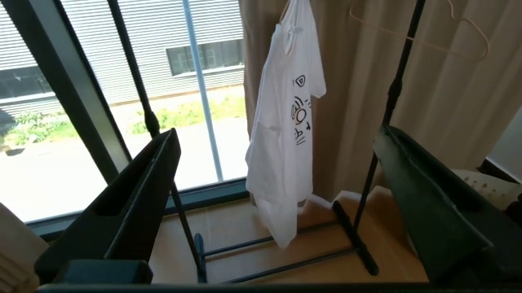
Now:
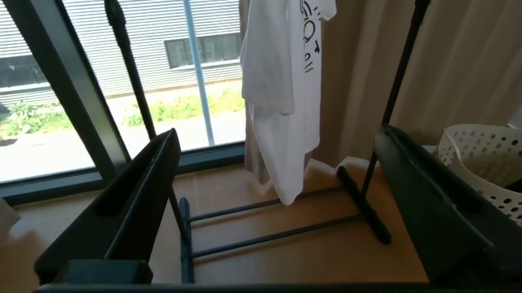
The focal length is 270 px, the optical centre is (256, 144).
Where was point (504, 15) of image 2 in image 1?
[480, 60]
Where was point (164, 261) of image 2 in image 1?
[173, 263]
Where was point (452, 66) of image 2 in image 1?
[431, 100]
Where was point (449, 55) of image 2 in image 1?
[430, 92]
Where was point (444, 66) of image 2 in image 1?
[425, 101]
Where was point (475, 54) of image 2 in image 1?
[452, 90]
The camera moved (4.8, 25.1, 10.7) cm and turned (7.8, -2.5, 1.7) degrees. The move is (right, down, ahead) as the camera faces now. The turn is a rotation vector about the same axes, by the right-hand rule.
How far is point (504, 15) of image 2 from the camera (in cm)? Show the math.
Same point in image 1: (480, 60)
Lens distortion: small
Corrected for the turn = (480, 60) rotated by (-7.8, 2.5, -1.7) degrees = (490, 90)
Disparity in y = 90 - 15 = 75 px
Pixels from centre = 90 - 144 = -54 px
Depth = (focal length * move down - pixels from centre * move ahead) / disparity = (270 * 25.1 - (-54) * 10.7) / 75 = (6777 - (-577.8)) / 75 = 7354.8 / 75 = 98.1 cm
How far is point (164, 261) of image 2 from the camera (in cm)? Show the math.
Same point in image 1: (173, 263)
Lens distortion: small
Corrected for the turn = (173, 263) rotated by (-7.8, 2.5, -1.7) degrees = (184, 311)
Disparity in y = 311 - 261 = 50 px
Pixels from centre = 311 - 144 = 167 px
Depth = (focal length * move down - pixels from centre * move ahead) / disparity = (270 * 25.1 - 167 * 10.7) / 50 = (6777 - 1786.9) / 50 = 4990.1 / 50 = 99.8 cm
